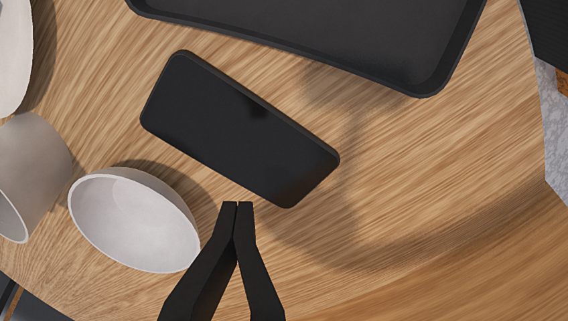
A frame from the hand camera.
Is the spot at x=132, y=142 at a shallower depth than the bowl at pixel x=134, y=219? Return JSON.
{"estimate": true}
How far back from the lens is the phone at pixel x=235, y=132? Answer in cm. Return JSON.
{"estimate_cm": 19.5}
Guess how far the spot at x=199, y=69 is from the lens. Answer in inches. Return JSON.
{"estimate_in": 6.6}
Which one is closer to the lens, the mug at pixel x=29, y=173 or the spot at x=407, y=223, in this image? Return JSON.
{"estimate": "mug at pixel x=29, y=173"}
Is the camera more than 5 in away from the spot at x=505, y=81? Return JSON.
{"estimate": true}
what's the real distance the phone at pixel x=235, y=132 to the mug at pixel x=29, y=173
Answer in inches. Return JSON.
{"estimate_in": 6.8}
